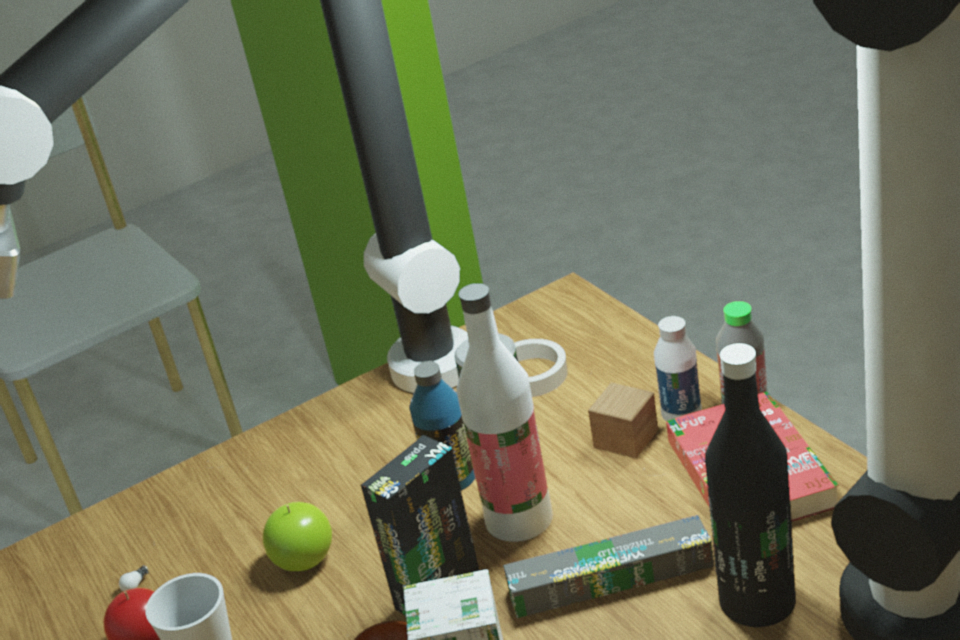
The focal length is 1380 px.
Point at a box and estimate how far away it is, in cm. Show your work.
Location: (608, 566)
Opposite edges: (603, 539), (616, 591)
Size in pixels = √((616 - 603)² + (591 - 539)²) = 54 px
Physical size ≈ 5.5 cm
Depth = focal length · physical size / size in pixels = 1380 · 5.5 / 54 = 140.6 cm
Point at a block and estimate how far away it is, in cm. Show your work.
Location: (623, 420)
Opposite edges: (615, 452), (631, 387)
Size in pixels = √((631 - 615)² + (452 - 387)²) = 67 px
Physical size ≈ 7.8 cm
Depth = focal length · physical size / size in pixels = 1380 · 7.8 / 67 = 160.7 cm
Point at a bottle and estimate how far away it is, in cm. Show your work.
Location: (676, 370)
Opposite edges: (656, 370), (697, 366)
Size in pixels = √((697 - 656)² + (370 - 366)²) = 41 px
Physical size ≈ 4.7 cm
Depth = focal length · physical size / size in pixels = 1380 · 4.7 / 41 = 158.2 cm
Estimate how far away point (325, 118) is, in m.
2.578
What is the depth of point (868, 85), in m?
1.015
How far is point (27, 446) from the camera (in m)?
3.194
